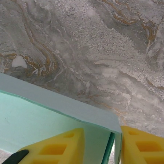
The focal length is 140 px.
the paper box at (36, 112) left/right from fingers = 55 mm to the left
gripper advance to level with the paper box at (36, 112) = 31 mm
